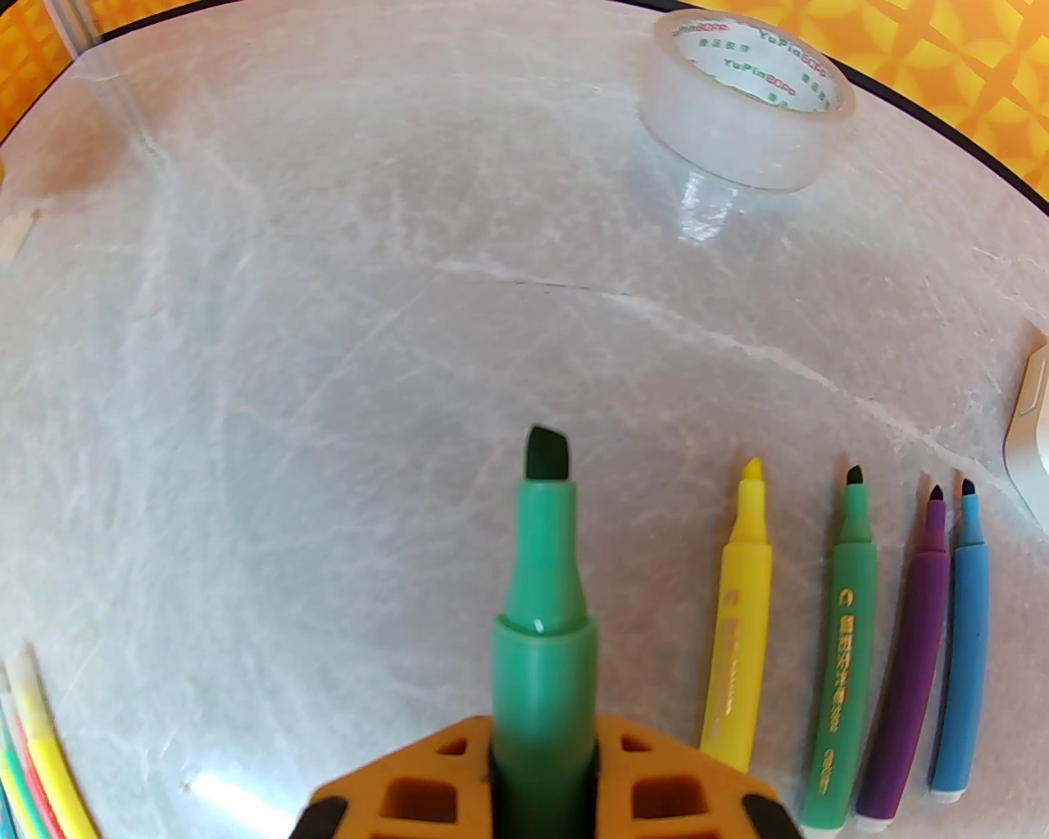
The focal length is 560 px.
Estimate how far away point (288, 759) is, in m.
0.135
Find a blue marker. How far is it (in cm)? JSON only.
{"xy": [970, 601], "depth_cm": 13.5}
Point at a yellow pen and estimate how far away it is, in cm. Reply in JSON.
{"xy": [737, 662], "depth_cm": 13.3}
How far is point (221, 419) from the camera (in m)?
0.165
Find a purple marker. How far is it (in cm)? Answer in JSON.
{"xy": [927, 592], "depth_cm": 13.8}
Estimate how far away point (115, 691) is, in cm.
13.6
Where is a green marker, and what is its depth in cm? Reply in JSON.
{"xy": [544, 633], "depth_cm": 6.4}
